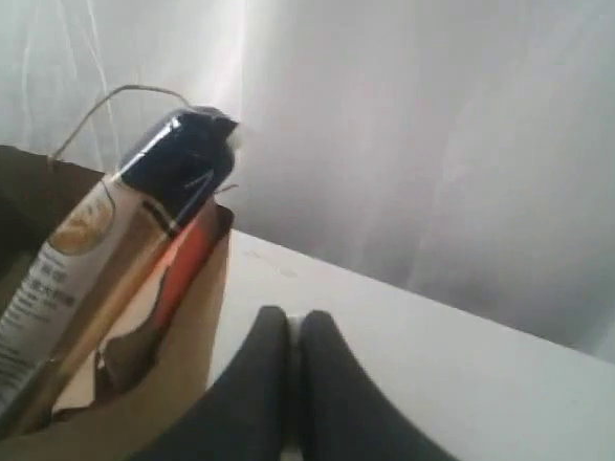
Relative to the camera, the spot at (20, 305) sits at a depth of 263 millimetres.
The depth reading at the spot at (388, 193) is 595 millimetres.
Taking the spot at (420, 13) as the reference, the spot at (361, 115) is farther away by 85 millimetres.
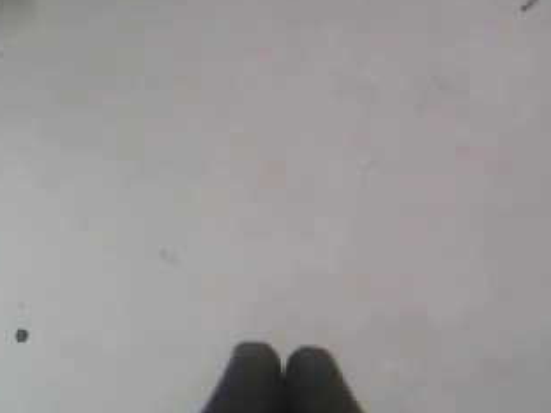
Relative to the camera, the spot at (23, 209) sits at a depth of 292 millimetres.
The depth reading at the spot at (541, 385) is 253 millimetres.
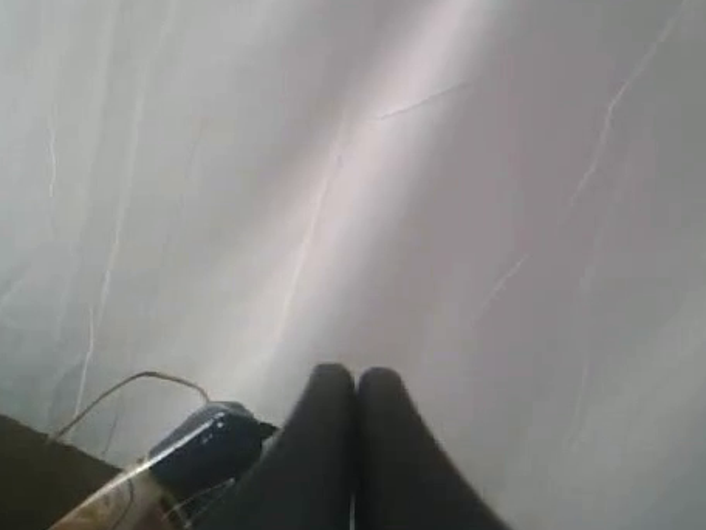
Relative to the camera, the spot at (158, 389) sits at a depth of 783 millimetres.
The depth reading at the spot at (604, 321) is 598 millimetres.
